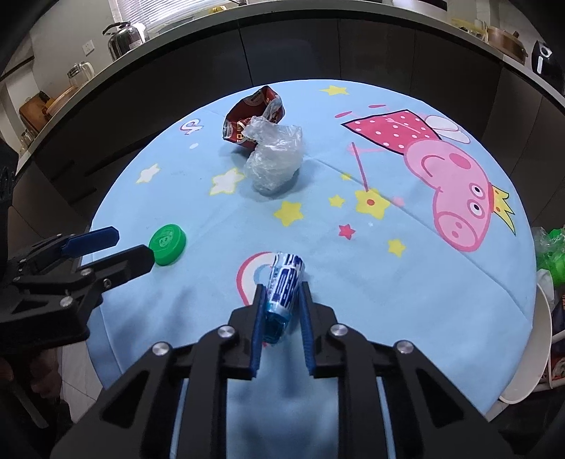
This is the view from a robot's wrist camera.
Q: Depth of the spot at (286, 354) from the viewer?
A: 0.111 metres.
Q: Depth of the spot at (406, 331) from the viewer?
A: 0.105 metres.
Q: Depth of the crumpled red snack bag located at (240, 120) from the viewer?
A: 0.222 metres.
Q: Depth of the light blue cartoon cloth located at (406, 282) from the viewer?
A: 0.122 metres.
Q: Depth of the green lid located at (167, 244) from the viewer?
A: 0.160 metres.
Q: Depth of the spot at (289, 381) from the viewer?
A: 0.101 metres.
